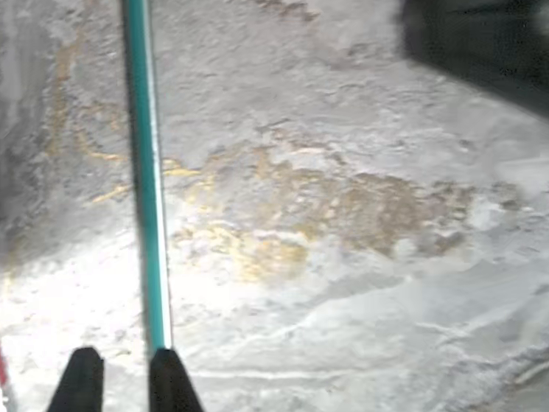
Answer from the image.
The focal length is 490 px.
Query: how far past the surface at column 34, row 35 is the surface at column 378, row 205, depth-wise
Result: 75 millimetres more distance.
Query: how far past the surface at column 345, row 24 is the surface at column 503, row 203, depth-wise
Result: 55 millimetres more distance.
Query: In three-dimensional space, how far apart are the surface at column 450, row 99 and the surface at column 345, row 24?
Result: Approximately 52 millimetres.
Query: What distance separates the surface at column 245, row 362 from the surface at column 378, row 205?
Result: Looks like 68 millimetres.
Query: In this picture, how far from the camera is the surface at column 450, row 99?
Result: Around 202 millimetres.
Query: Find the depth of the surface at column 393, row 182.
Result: It's 196 millimetres away.
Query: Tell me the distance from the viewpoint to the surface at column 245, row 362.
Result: It's about 178 millimetres away.
